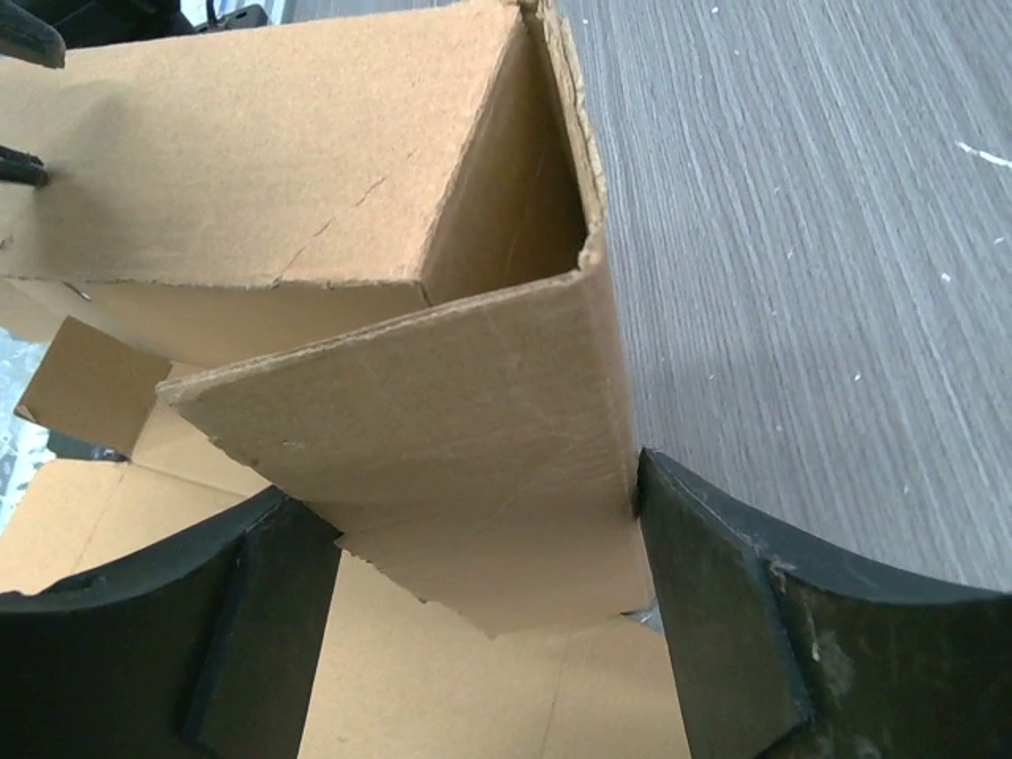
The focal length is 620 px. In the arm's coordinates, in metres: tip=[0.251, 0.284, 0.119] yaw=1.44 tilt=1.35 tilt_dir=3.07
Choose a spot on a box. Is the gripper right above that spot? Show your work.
Box: pixel (381, 277)
Spot straight below the gripper: (488, 461)
Error right in the picture ≈ 0.004 m
Error up in the picture ≈ 0.003 m
Picture right, in the arm's axes = (cos(yaw), sin(yaw)) = (cos(1.44), sin(1.44)) = (0.130, 0.991)
Picture up, in the arm's axes = (-sin(yaw), cos(yaw)) = (-0.991, 0.130)
Move = error right × picture right + error up × picture up = 0.004 × (0.130, 0.991) + 0.003 × (-0.991, 0.130) = (-0.002, 0.004) m
Goal = tip + move = (0.251, 0.284) + (-0.002, 0.004) = (0.249, 0.288) m
Length of the move = √((-0.002)² + 0.004²) = 0.004 m
Lined up (within 0.02 m)? 0.004 < 0.02, so yes
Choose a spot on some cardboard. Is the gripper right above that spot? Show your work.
Cardboard: pixel (413, 683)
Spot straight below the gripper: (488, 461)
Error right in the picture ≈ -0.059 m
Error up in the picture ≈ -0.046 m
Picture right, in the arm's axes = (cos(yaw), sin(yaw)) = (cos(1.44), sin(1.44)) = (0.130, 0.991)
Picture up, in the arm's axes = (-sin(yaw), cos(yaw)) = (-0.991, 0.130)
Move = error right × picture right + error up × picture up = -0.059 × (0.130, 0.991) + (-0.046) × (-0.991, 0.130) = (0.038, -0.064) m
Goal = tip + move = (0.251, 0.284) + (0.038, -0.064) = (0.289, 0.220) m
Length of the move = √(0.038² + (-0.064)²) = 0.074 m
Lined up (within 0.02 m)? 0.074 ≥ 0.02, so no
